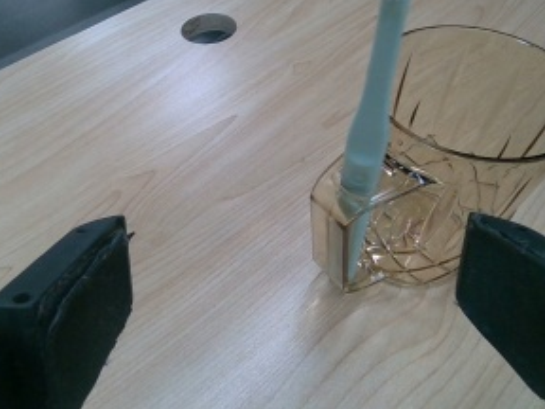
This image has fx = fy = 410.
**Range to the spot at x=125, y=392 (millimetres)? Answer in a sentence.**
Looking through the camera, the spot at x=125, y=392 is about 184 millimetres away.

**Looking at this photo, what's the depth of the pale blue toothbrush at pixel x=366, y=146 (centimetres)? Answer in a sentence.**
From the lens, the pale blue toothbrush at pixel x=366, y=146 is about 12.4 centimetres away.

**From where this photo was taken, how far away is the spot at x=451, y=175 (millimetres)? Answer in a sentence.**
The distance from the camera to the spot at x=451, y=175 is 143 millimetres.

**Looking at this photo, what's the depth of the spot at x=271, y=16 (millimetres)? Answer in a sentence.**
The distance from the camera to the spot at x=271, y=16 is 375 millimetres.

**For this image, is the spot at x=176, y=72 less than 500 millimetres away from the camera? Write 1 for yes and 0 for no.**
1

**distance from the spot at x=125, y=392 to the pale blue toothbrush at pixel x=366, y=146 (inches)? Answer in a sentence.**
The pale blue toothbrush at pixel x=366, y=146 lies at a distance from the spot at x=125, y=392 of about 6.0 inches.

